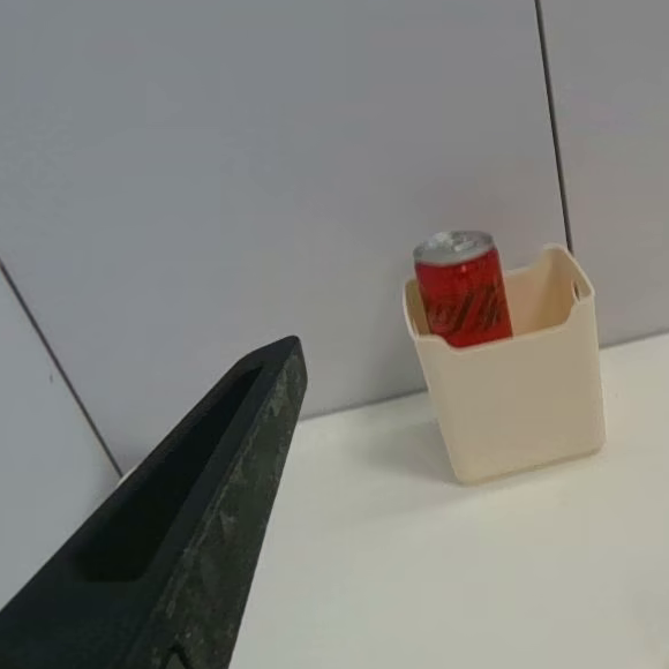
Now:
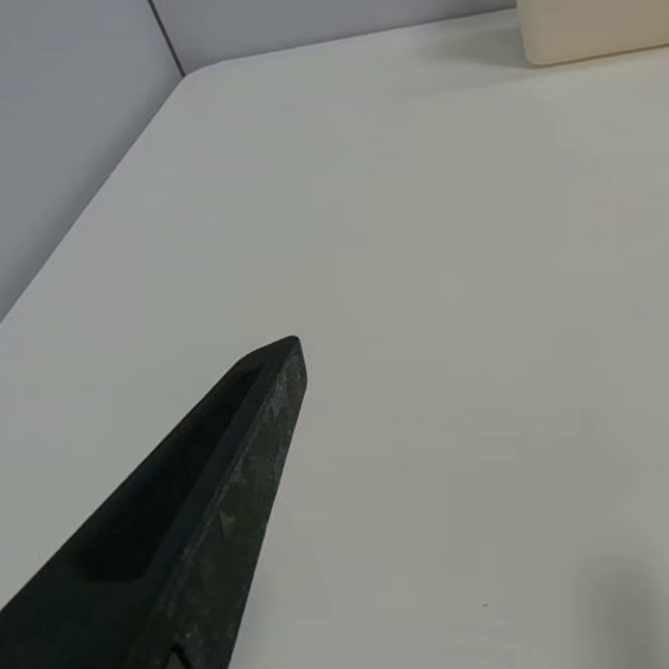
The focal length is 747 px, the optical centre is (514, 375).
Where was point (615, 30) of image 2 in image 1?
[532, 448]
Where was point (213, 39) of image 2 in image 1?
[147, 436]
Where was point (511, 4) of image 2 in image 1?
[427, 391]
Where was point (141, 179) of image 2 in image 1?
hidden
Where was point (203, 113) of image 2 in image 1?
hidden
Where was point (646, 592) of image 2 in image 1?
out of view
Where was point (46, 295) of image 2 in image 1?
out of view
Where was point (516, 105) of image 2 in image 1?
[450, 540]
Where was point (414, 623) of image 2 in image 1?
out of view
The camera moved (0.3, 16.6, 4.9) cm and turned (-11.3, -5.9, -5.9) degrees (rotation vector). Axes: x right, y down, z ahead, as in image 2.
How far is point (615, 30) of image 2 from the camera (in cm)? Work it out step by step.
Same point in image 1: (532, 448)
Lens distortion: small
Without the rotation = (532, 448) rotated by (11.3, 5.9, 5.9) degrees = (609, 306)
Shift in y = 306 - 30 = 276 px
Pixels from centre = 306 - 375 = -69 px
Depth = (focal length * move down - pixels from centre * move ahead) / shift = (747 * 16.6 - (-69) * 4.9) / 276 = (12400.2 - (-338.1)) / 276 = 12738.3 / 276 = 46.2 cm
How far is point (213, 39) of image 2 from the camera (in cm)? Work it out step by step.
Same point in image 1: (147, 436)
Lens distortion: small
Without the rotation = (147, 436) rotated by (11.3, 5.9, 5.9) degrees = (239, 256)
Shift in y = 256 - 39 = 217 px
Pixels from centre = 256 - 375 = -119 px
Depth = (focal length * move down - pixels from centre * move ahead) / shift = (747 * 16.6 - (-119) * 4.9) / 217 = (12400.2 - (-583.1)) / 217 = 12983.3 / 217 = 59.8 cm
